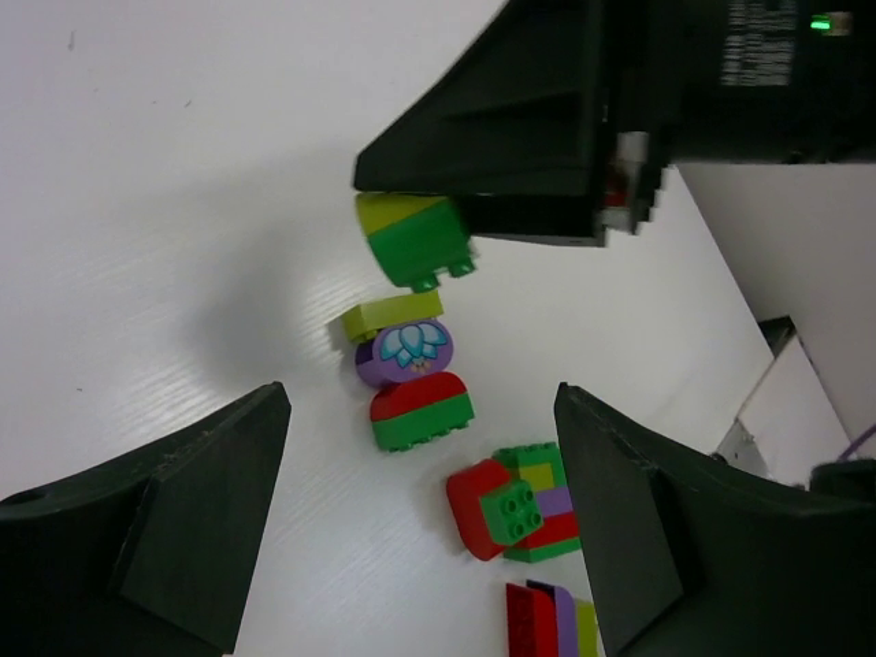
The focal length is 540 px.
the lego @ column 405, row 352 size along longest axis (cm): 6.8
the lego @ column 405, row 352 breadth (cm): 3.6
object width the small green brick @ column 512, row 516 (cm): 3.5
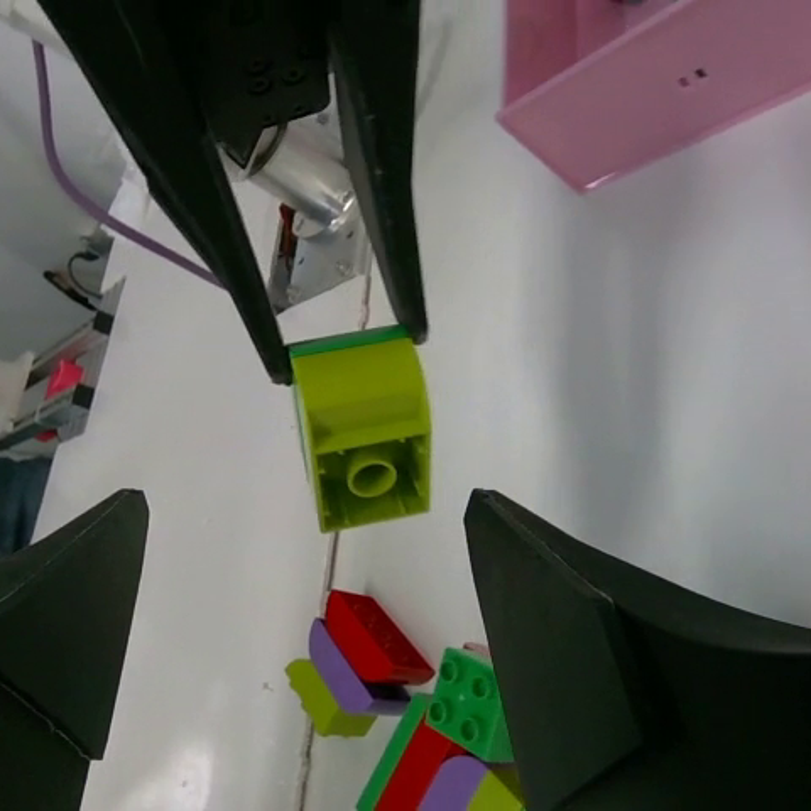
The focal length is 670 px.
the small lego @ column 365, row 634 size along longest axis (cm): 6.2
